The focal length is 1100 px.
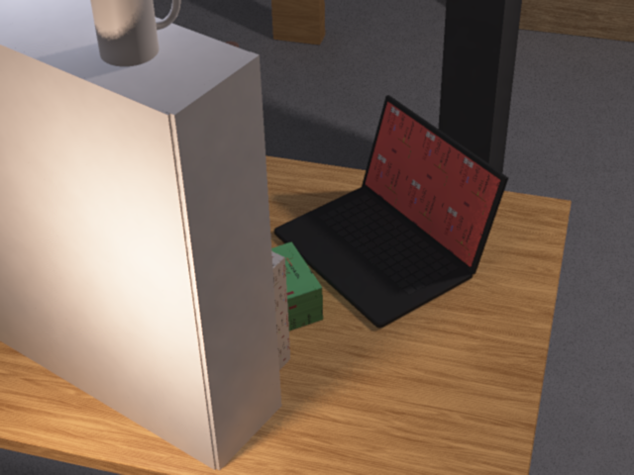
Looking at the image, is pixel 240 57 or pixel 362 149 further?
pixel 362 149

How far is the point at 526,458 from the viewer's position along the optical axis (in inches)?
63.80

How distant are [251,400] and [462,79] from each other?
1220mm

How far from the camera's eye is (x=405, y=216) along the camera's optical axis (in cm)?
202.1

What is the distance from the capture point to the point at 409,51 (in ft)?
13.00

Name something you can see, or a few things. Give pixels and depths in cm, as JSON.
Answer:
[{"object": "laptop", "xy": [402, 221], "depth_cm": 202.3}]

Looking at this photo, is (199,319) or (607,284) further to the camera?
(607,284)

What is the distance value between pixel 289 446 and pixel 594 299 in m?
1.55

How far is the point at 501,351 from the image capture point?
178.5 centimetres

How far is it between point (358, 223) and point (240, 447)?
0.54 metres

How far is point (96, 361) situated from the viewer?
1.65m

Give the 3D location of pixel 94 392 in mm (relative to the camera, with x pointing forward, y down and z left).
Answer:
(1717, 243, 348)

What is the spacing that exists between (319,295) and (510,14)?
44.68 inches

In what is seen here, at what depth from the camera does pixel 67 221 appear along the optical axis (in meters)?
1.47

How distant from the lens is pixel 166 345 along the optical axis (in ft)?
4.90

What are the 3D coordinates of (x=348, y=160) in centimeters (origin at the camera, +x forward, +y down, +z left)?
(347.2, -24.3, -9.9)

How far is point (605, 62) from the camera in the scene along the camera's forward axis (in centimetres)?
387.9
